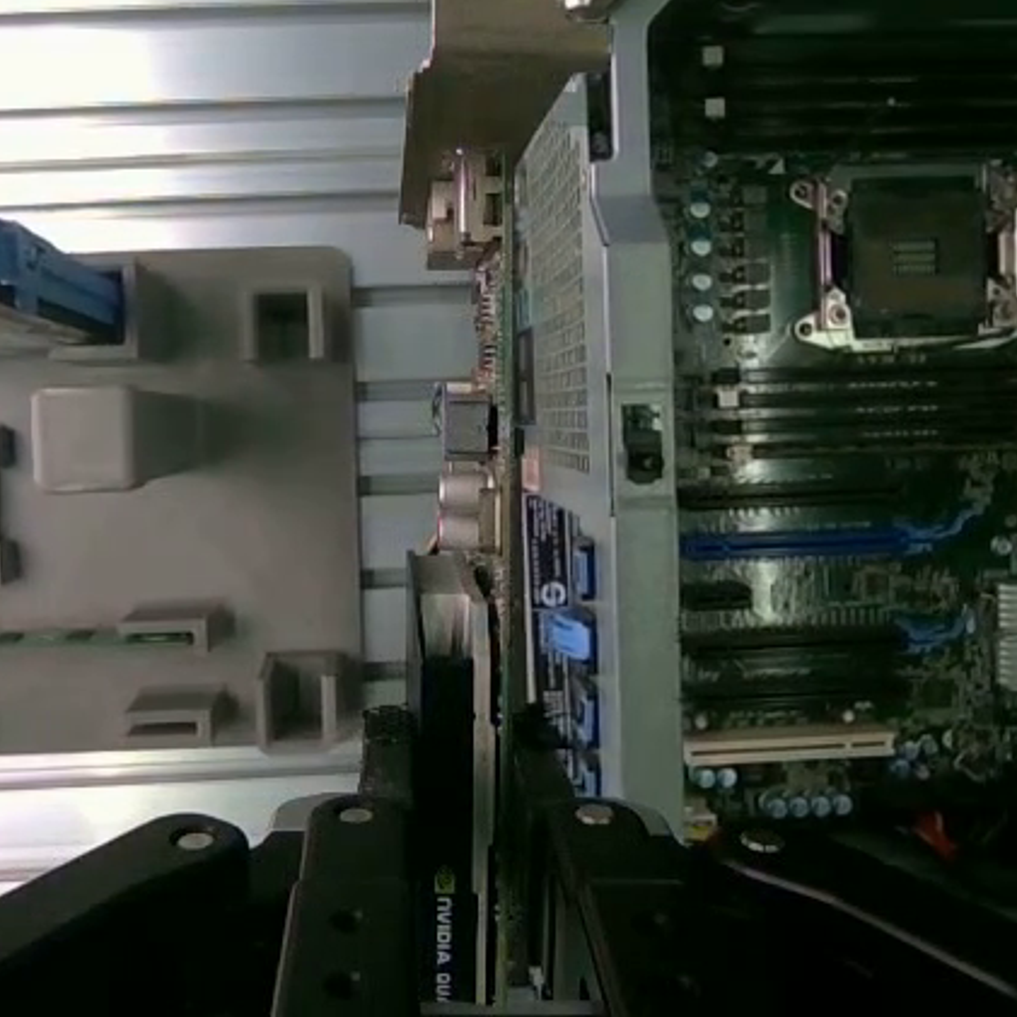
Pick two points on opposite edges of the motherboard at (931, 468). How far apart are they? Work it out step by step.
Physical span: about 30.7 cm
Edge pixels: (919, 36), (940, 780)
Apparent span = sqrt((940 - 919)^2 + (780 - 36)^2) = 744 px
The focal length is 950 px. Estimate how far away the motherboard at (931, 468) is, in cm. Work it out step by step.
Depth = focal length * physical span / apparent span = 950 * 30.7 / 744 = 39.2 cm
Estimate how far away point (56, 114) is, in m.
0.399
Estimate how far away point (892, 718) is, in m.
0.393
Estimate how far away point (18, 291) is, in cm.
26.5
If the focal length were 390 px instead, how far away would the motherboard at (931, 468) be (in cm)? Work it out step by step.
Depth = focal length * physical span / apparent span = 390 * 30.7 / 744 = 16.1 cm
